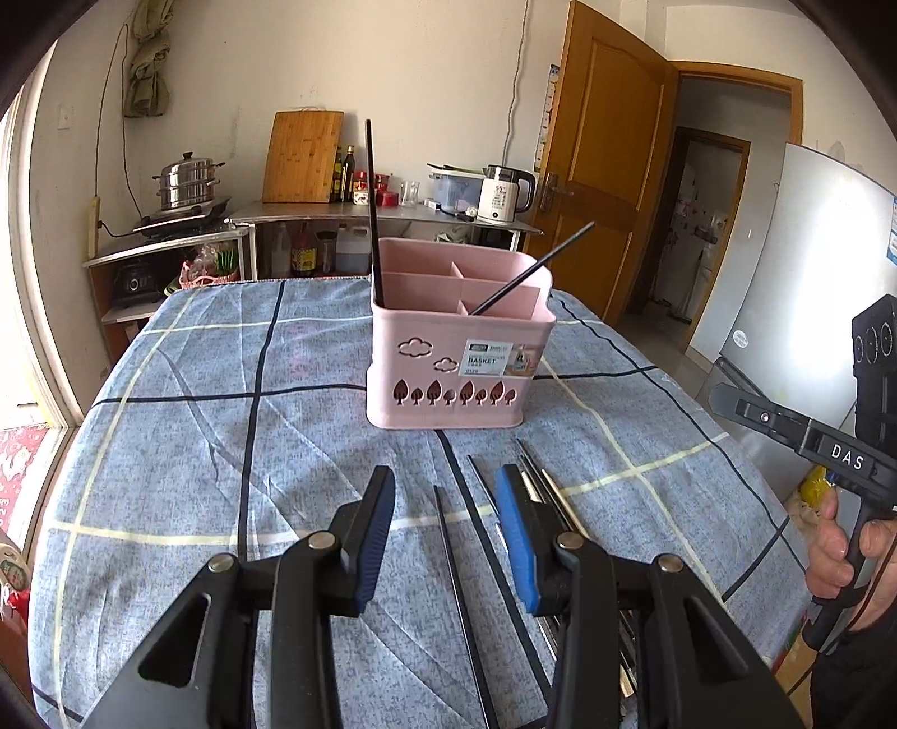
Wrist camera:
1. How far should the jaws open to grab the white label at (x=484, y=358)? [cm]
3.7
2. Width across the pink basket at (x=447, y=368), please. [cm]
13.7
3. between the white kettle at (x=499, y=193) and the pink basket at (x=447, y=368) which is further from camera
white kettle
